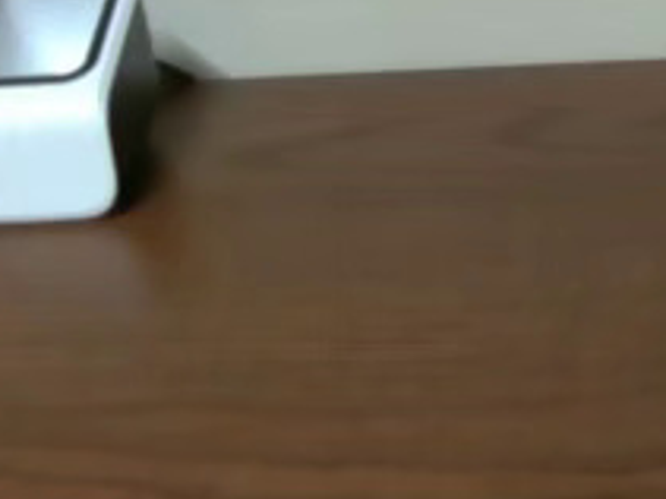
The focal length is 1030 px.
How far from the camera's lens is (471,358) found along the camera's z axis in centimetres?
38.2

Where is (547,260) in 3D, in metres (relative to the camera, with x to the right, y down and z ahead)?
(0.092, 0.005, 0.427)

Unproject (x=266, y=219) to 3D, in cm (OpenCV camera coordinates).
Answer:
(-2.9, -1.4, 49.0)

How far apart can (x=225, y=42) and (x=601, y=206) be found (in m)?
0.27

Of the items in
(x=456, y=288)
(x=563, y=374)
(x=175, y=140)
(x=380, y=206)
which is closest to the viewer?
(x=563, y=374)

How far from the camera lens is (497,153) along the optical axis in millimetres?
516

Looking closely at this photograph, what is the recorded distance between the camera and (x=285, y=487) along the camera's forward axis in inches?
13.37

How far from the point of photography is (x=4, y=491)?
1.177ft

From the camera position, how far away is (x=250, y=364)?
397mm

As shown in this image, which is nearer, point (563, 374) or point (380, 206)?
point (563, 374)

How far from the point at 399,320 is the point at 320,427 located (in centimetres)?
6.4

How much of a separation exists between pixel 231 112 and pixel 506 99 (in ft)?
0.51

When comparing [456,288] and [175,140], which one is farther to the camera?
[175,140]

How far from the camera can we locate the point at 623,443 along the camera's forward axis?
33.3 centimetres

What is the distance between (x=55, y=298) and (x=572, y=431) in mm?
231

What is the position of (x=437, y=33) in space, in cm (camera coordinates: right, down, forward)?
(6.3, -12.9, 60.4)

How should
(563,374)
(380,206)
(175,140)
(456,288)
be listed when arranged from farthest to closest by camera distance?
(175,140) > (380,206) > (456,288) > (563,374)

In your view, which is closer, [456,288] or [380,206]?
[456,288]

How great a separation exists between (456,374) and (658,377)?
7.3 cm

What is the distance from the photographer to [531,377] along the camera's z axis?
14.49 inches

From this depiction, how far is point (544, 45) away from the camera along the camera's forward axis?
0.60 meters

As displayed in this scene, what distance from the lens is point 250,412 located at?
374 millimetres

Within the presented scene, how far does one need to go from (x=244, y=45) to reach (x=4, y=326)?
254 millimetres
